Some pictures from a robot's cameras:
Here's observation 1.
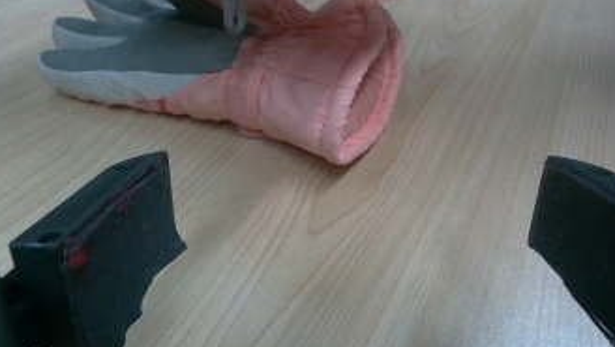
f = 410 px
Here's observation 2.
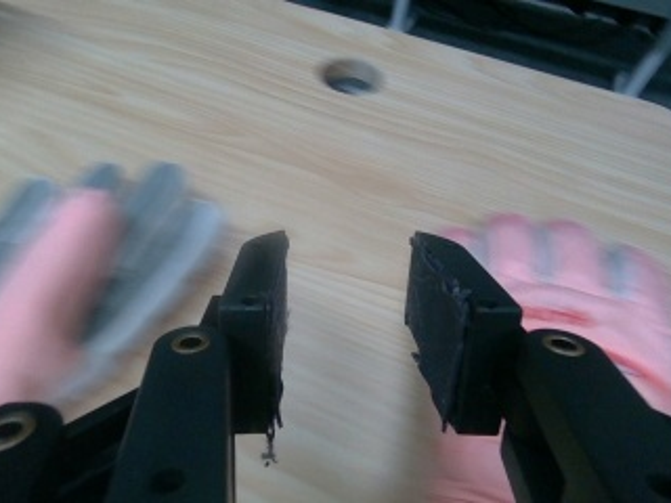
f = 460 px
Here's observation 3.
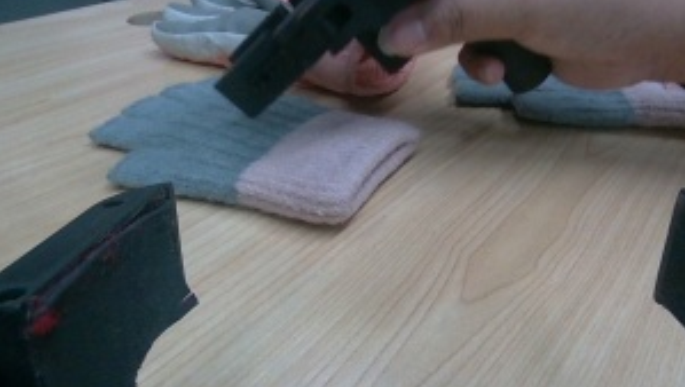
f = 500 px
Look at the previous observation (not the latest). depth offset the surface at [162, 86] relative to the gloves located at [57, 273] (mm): 156
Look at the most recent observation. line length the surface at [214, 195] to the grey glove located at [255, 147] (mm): 32
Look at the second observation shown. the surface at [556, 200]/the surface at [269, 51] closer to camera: surface at [556, 200]
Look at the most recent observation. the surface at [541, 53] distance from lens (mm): 227
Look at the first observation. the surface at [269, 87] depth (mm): 175
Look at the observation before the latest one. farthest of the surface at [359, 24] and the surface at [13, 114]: surface at [359, 24]
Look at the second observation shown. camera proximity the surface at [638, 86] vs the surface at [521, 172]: surface at [521, 172]
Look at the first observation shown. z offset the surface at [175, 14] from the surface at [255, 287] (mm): 95
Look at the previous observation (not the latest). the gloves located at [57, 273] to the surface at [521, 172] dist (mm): 276
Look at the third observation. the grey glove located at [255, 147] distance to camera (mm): 236
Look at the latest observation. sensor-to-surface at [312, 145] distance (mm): 229
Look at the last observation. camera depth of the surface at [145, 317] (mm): 86
